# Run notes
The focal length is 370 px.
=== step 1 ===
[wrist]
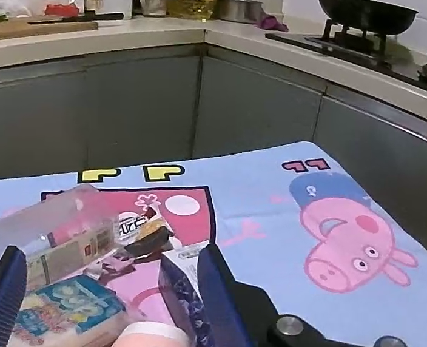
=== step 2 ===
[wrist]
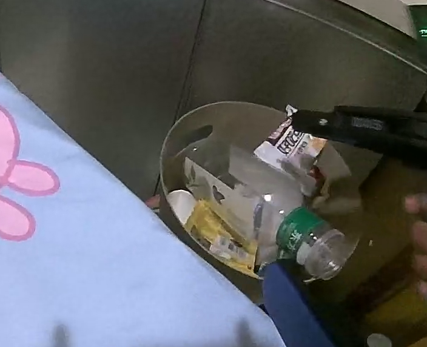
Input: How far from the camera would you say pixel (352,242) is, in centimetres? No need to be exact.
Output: 33 centimetres
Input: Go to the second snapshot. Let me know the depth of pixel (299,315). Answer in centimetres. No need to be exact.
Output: 10 centimetres
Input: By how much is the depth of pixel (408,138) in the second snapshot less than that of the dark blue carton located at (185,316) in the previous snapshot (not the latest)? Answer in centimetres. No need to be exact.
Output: 7 centimetres
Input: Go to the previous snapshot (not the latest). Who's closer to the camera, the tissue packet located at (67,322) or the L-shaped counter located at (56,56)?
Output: The tissue packet
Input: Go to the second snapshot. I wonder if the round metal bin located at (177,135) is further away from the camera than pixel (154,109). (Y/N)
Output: N
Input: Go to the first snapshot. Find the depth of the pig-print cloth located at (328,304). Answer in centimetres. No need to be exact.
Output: 34 centimetres
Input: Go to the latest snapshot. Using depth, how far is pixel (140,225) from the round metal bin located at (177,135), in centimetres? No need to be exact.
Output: 15 centimetres
